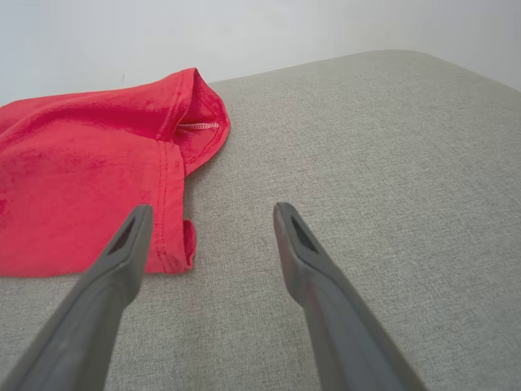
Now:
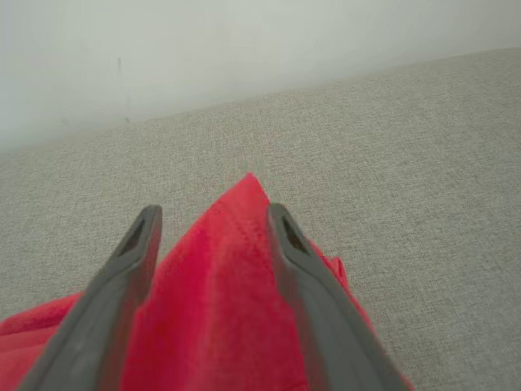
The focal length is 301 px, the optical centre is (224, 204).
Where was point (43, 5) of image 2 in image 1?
[78, 34]
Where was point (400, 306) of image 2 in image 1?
[256, 121]
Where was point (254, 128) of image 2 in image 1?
hidden
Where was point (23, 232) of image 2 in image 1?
hidden
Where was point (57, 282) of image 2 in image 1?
hidden
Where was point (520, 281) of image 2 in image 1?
[318, 109]
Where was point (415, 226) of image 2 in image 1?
[273, 101]
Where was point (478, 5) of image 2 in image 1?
[356, 40]
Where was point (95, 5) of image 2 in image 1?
[110, 36]
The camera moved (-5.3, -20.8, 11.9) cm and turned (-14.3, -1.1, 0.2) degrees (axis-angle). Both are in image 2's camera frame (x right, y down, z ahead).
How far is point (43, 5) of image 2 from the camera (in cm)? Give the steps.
In image 1: (78, 34)
Lens distortion: too large to triangulate
Depth ~ 33.3 cm
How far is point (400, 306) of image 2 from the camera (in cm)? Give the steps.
In image 1: (256, 121)
Lens distortion: small
With the camera's turn undone = (256, 121) rotated by (14.3, 1.1, -0.2) degrees = (265, 32)
Parallax in y = 32 - 306 = -274 px
Pixels from centre = 32 - 204 = -172 px
Depth = (focal length * move down - pixels from centre * move ahead) / parallax = (301 * (-20.8) - (-172) * 11.9) / (-274) = (-6260.8 - (-2046.8)) / (-274) = -4214 / (-274) = 15.4 cm
